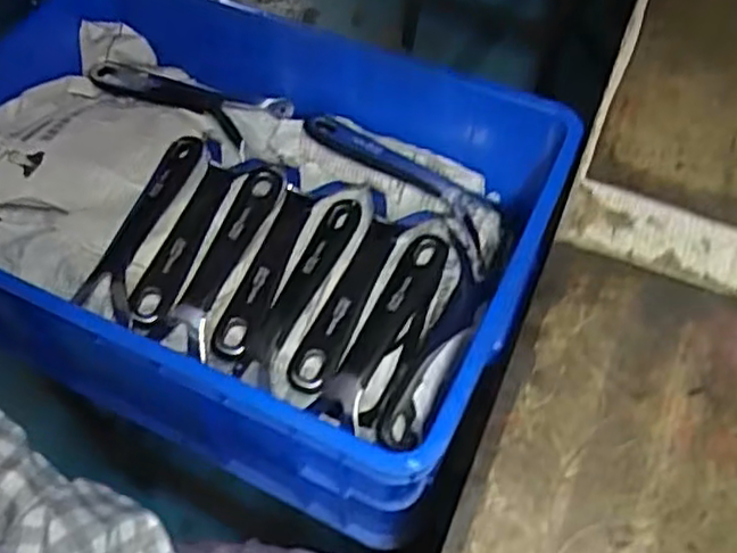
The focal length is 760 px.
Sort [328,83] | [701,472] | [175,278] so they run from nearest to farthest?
[701,472] → [175,278] → [328,83]

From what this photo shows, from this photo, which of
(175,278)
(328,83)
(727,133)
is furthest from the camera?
(328,83)

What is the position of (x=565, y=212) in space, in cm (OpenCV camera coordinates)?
(14.0, -4.6, 54.6)

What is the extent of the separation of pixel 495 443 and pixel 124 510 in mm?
213

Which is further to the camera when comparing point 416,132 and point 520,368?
point 416,132

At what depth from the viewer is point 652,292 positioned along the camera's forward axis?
0.512 metres

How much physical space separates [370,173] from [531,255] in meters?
0.219

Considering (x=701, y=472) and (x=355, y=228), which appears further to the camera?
(x=355, y=228)

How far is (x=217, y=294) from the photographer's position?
2.107 ft

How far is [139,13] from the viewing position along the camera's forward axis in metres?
0.754

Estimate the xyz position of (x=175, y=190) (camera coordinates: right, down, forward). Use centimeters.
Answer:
(-17.9, -8.0, 68.7)

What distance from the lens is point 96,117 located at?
723mm

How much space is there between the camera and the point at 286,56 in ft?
2.371

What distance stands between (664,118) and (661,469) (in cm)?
27.6

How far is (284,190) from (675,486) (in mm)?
404

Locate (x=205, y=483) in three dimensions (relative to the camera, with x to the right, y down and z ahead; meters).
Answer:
(-0.207, 0.259, 0.959)

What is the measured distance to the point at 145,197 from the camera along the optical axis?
2.216ft

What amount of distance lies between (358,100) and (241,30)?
0.138 metres

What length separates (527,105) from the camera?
25.44 inches

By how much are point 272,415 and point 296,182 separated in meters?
0.280

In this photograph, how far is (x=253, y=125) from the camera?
0.753 m

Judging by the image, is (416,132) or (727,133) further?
(416,132)

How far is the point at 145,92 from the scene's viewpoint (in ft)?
2.535
